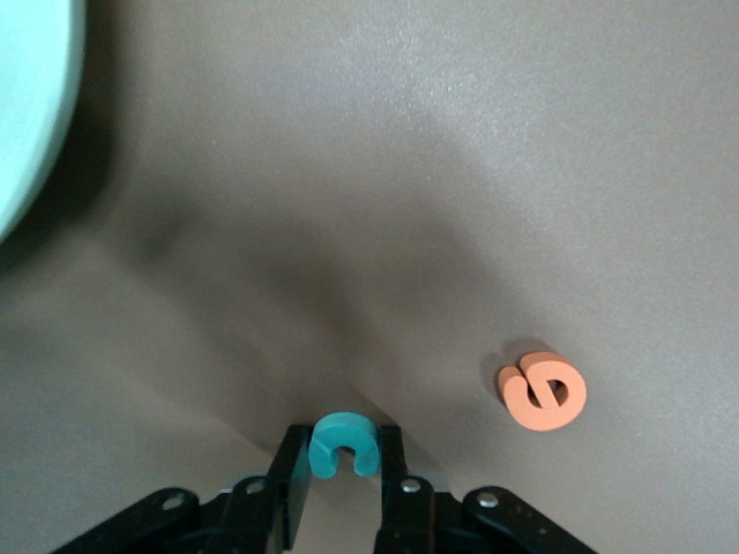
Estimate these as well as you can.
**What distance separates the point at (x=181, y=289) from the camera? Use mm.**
142 millimeters

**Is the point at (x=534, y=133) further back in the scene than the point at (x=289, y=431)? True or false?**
false

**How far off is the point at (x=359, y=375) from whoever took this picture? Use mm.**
149 millimeters

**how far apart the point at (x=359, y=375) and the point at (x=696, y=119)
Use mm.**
125 millimeters

